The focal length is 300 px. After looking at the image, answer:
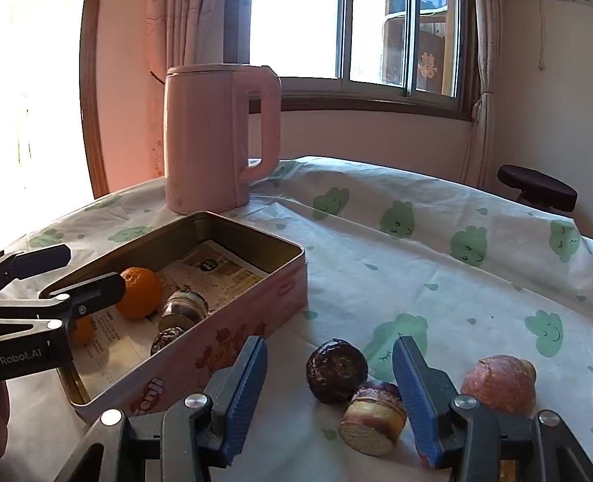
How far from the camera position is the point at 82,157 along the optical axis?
0.874 meters

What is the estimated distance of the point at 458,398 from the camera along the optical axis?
2.65 inches

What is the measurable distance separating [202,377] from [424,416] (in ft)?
0.469

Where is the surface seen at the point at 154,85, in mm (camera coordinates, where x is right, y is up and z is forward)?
(-491, 529, 837)

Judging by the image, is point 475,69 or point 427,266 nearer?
point 427,266

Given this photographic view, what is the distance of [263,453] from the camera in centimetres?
13.2

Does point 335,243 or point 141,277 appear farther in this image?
point 335,243

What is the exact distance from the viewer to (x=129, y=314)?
216 mm

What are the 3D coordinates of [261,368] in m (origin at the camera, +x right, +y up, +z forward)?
(-0.014, -0.047, 0.104)

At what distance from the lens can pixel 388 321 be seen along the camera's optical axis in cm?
22.2

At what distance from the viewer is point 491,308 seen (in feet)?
0.746

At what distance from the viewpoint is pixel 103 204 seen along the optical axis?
1.362 feet

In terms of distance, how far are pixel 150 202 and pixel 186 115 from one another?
0.166 m

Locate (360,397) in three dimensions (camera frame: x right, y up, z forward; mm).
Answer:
(32, -81, 138)

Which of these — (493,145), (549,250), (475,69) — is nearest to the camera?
(549,250)

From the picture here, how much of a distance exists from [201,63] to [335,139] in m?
0.738

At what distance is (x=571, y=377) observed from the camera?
0.461 feet

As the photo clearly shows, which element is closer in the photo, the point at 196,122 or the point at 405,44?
the point at 196,122

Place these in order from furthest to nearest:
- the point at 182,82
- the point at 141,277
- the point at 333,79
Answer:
the point at 333,79
the point at 182,82
the point at 141,277

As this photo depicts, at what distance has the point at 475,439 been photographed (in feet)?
0.166

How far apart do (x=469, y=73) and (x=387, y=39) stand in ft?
2.640

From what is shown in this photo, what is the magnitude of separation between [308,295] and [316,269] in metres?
0.039

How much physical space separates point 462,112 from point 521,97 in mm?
565
